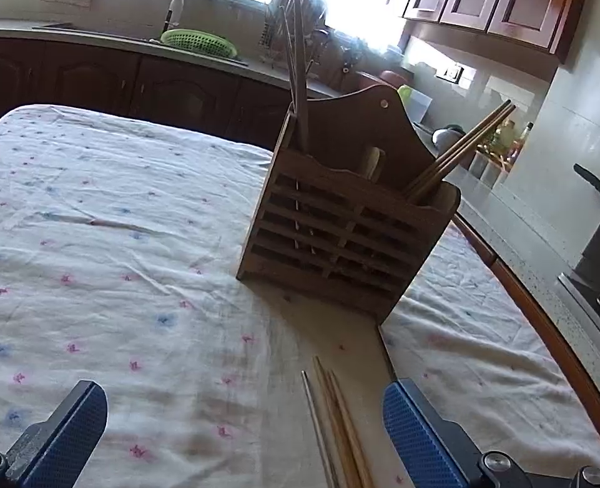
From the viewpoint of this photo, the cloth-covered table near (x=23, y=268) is 0.219 m away.
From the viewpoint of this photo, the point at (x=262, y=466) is 0.181 m away.
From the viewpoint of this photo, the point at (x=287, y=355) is 0.262 m away.
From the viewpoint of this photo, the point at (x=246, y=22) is 1.563 m away.
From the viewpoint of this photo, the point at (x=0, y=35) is 0.872 m away.
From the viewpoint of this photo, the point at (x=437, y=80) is 1.696 m away.
